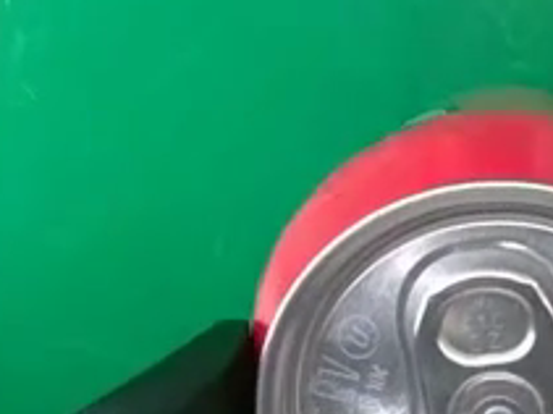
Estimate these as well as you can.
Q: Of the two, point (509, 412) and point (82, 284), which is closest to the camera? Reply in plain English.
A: Of point (509, 412) and point (82, 284), the shallower in depth is point (509, 412).
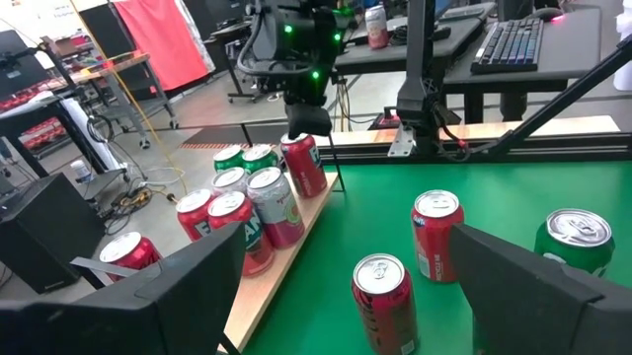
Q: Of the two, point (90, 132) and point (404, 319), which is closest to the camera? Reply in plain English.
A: Of point (90, 132) and point (404, 319), the shallower in depth is point (404, 319).
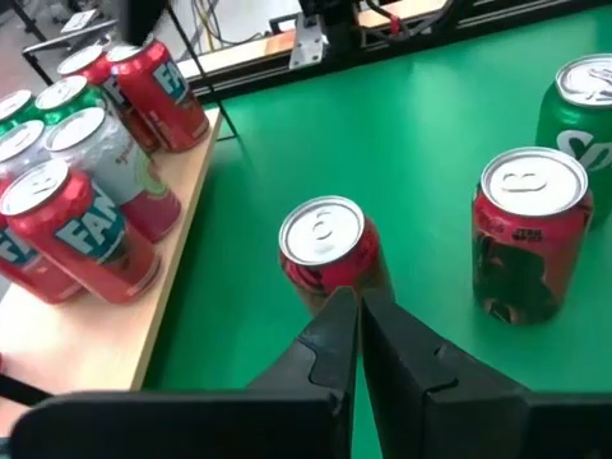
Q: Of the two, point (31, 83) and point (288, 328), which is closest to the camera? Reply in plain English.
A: Of point (31, 83) and point (288, 328), the shallower in depth is point (288, 328).
